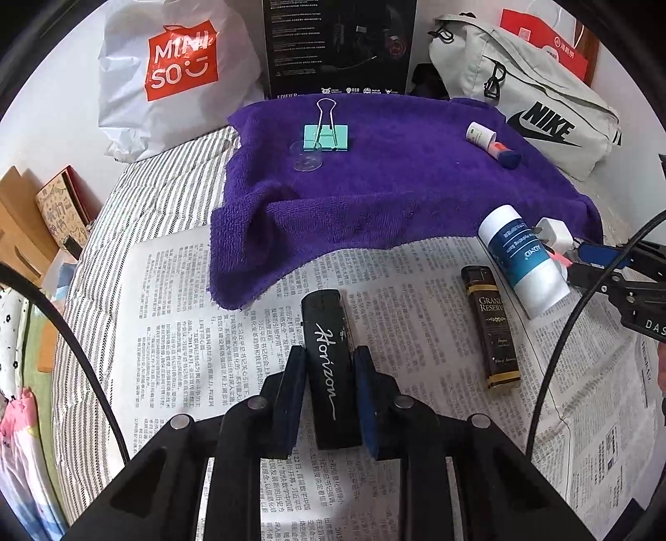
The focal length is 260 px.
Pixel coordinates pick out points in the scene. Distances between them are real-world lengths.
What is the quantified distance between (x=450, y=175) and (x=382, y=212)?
4.82 inches

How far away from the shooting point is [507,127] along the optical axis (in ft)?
0.77

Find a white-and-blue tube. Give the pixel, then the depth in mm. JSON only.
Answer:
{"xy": [520, 258], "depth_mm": 126}

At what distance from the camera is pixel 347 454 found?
3.95 inches

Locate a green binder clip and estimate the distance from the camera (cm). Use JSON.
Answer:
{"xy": [327, 135], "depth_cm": 21.1}

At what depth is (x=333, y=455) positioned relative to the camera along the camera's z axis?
3.94 inches

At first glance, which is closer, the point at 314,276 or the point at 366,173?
the point at 314,276

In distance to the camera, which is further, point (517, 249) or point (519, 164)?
point (519, 164)

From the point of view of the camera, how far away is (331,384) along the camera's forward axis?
10.9cm

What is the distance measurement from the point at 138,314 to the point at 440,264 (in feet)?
0.67

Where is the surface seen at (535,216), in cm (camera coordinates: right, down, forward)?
(17.1, -6.1, 15.4)

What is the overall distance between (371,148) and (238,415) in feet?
0.80

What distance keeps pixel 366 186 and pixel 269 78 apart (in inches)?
9.98

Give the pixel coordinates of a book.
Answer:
(63, 212)

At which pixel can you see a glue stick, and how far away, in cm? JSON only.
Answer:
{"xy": [493, 144], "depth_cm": 21.9}

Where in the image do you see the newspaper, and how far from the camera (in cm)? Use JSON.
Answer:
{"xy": [175, 316], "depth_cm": 13.6}

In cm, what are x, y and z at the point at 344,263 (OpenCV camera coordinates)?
(1.0, -1.6, 15.7)

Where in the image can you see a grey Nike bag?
[537,108]

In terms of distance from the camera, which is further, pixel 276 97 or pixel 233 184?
pixel 276 97

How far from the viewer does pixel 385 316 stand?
0.14m

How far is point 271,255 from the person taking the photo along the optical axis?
141 millimetres

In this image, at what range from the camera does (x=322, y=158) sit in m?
0.21

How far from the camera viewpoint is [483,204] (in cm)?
14.1
